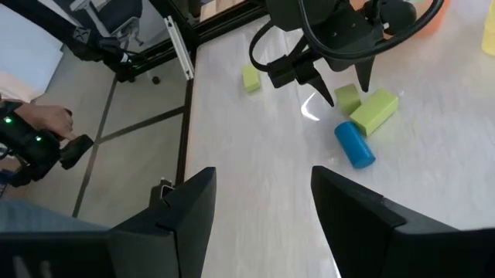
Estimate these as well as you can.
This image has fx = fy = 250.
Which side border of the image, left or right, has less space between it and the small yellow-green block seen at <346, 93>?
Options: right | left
right
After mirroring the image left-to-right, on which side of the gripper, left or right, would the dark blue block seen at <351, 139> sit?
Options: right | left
left
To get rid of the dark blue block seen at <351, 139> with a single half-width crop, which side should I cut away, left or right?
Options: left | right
right
